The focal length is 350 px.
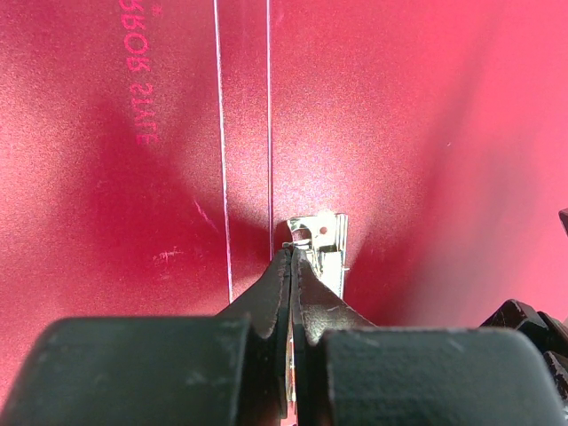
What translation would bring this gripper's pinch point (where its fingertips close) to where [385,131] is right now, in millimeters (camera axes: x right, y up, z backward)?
(41, 55, -1)

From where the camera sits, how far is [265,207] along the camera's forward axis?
14.1cm

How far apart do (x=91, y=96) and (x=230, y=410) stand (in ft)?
0.36

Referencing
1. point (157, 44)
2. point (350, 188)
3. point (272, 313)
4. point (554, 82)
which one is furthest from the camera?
point (554, 82)

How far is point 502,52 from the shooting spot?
0.16m

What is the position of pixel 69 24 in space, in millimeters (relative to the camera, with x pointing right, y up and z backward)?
(-64, 55, -100)

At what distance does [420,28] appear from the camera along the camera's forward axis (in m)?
0.14

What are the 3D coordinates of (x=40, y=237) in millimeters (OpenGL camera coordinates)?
(-83, -8, -114)

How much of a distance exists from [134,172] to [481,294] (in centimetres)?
20.4

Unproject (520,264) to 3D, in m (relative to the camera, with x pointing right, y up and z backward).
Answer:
(0.146, -0.032, -0.215)

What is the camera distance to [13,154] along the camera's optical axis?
0.10 m

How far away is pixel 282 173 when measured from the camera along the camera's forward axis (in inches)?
5.46

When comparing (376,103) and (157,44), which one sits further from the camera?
(376,103)

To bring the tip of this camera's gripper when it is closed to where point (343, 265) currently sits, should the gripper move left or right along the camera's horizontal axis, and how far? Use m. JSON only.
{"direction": "right", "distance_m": 0.025}

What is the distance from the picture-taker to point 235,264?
14.3 centimetres

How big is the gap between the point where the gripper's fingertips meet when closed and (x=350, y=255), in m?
0.03

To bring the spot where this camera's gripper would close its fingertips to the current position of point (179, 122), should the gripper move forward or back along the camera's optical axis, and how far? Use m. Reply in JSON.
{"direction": "back", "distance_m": 0.030}

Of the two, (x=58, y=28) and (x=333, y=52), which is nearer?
(x=58, y=28)

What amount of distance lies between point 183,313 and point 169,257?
0.03 metres

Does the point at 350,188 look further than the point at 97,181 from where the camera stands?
Yes

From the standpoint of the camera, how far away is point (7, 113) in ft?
0.33

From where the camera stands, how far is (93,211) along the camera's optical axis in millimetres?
118

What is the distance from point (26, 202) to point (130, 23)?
6.6 cm

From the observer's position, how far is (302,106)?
13.4 centimetres

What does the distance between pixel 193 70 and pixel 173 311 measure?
0.09 meters

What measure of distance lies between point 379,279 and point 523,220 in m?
0.10

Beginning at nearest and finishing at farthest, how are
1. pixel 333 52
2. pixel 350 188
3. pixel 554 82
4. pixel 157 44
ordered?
pixel 157 44 < pixel 333 52 < pixel 350 188 < pixel 554 82
